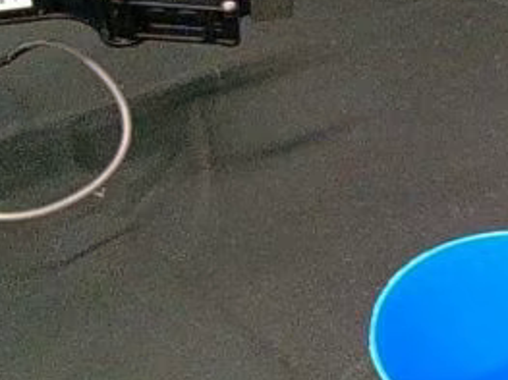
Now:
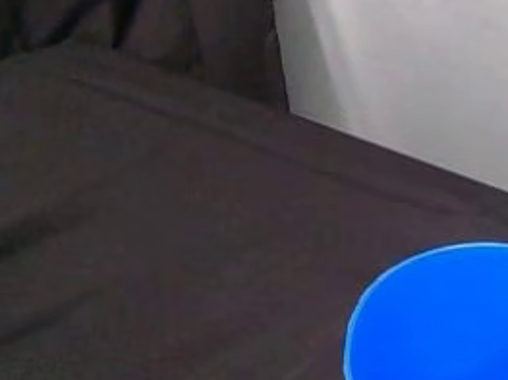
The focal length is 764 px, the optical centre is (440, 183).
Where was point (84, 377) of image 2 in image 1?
[363, 189]
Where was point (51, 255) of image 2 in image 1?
[306, 85]
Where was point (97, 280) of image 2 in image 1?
[360, 108]
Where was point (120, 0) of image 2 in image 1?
out of view
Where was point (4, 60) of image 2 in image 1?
out of view
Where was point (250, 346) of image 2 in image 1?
out of view
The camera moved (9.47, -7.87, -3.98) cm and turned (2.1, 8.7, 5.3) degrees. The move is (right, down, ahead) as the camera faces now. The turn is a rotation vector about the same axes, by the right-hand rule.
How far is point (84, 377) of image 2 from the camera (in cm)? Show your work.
Same point in image 1: (363, 189)
Lens distortion: small
Without the rotation = (363, 189) rotated by (-2.1, -8.7, -5.3) degrees = (245, 230)
Disparity in x = 245 - 84 = 161 px
Pixels from centre = 245 - 440 = -195 px
Depth = (focal length * move right - pixels from centre * move ahead) / disparity = (764 * 9.47 - (-195) * (-3.98)) / 161 = (7235.08 - 776.1) / 161 = 6458.98 / 161 = 40.1 cm
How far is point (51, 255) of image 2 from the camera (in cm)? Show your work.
Same point in image 1: (306, 85)
Lens distortion: small
Without the rotation = (306, 85) rotated by (-2.1, -8.7, -5.3) degrees = (175, 129)
Disparity in y = 129 - 255 = -126 px
Pixels from centre = 129 - 183 = -54 px
Depth = (focal length * move down - pixels from centre * move ahead) / disparity = (764 * (-7.87) - (-54) * (-3.98)) / (-126) = (-6012.68 - 214.92) / (-126) = -6227.6 / (-126) = 49.4 cm
